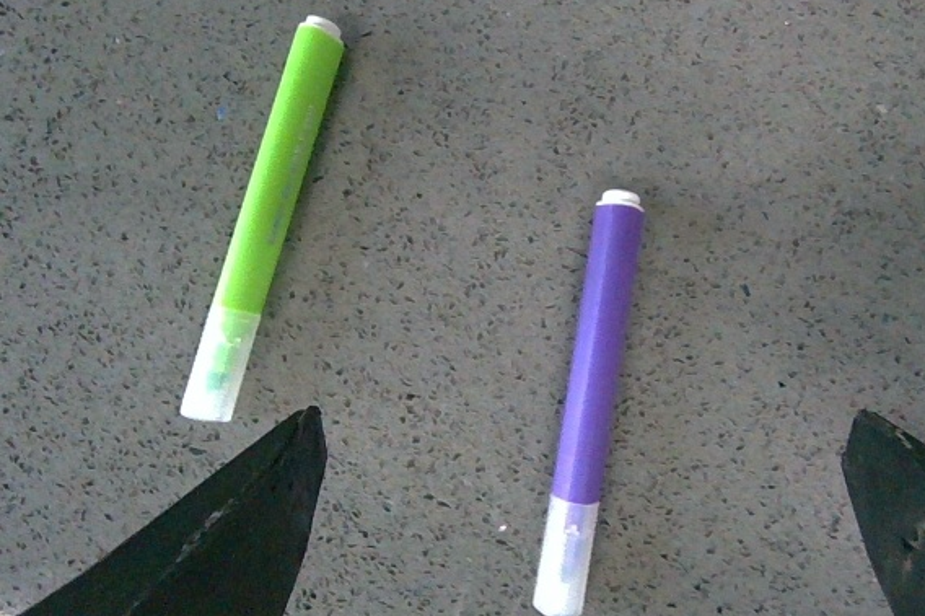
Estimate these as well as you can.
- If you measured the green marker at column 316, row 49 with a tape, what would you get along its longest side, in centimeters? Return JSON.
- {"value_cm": 13.0}
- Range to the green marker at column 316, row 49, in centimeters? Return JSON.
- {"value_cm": 20.4}
